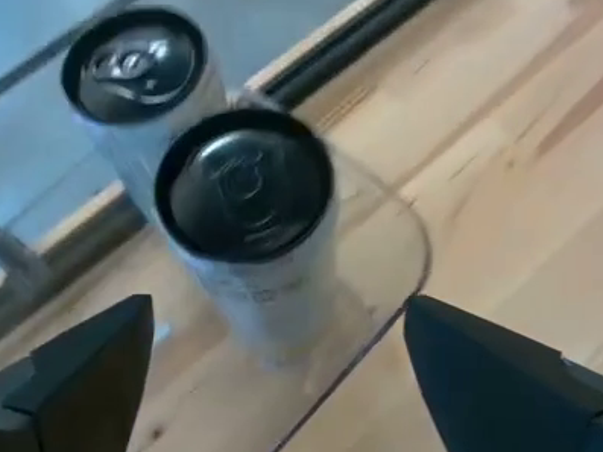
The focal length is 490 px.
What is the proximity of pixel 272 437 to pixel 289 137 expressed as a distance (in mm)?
179

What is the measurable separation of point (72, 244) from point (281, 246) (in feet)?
0.705

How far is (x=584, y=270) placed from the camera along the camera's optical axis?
29.4 cm

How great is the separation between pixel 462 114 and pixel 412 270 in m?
0.118

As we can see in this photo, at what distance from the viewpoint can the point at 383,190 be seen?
12.72 inches

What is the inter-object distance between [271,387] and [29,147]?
1.509 meters

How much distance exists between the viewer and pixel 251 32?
5.261ft

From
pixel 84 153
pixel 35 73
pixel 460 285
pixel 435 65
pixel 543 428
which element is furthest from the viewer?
pixel 35 73

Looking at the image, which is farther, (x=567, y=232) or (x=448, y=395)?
(x=567, y=232)

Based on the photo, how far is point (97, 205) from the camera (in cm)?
31.1

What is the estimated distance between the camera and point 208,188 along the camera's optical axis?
14.5 cm

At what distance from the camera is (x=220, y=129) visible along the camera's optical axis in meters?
0.152

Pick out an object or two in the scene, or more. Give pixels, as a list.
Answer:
- clear plastic bin [391,252]

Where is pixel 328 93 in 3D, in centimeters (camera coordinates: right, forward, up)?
(1.8, 35.9, 9.5)

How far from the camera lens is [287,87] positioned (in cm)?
34.6

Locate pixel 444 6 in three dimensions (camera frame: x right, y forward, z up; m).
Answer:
(0.106, 0.387, 0.166)

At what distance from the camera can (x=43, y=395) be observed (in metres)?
0.058

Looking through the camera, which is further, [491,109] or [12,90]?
[12,90]
